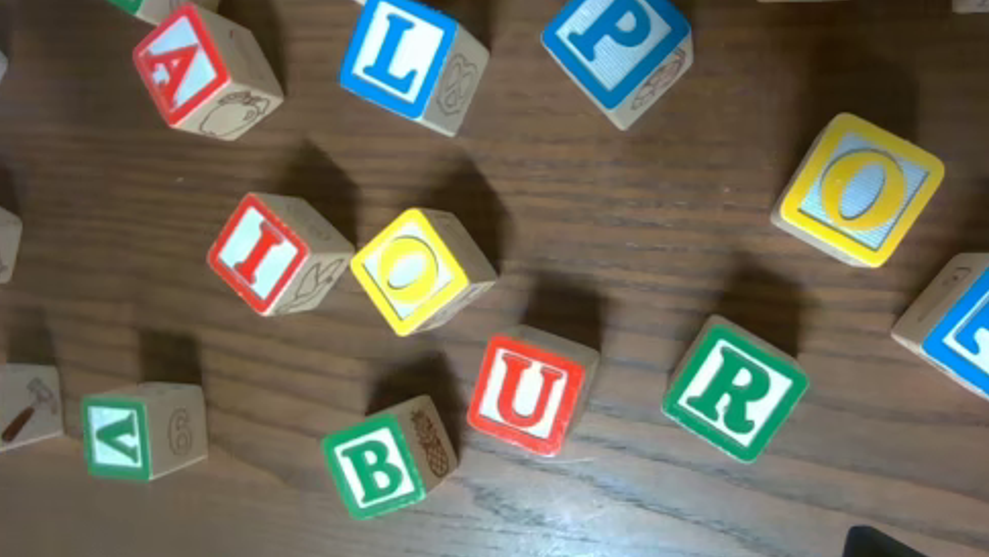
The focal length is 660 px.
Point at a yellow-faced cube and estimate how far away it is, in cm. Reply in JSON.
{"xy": [865, 182], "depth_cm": 16.5}
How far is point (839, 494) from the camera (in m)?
0.207
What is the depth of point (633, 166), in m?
0.208
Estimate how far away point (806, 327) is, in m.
0.202
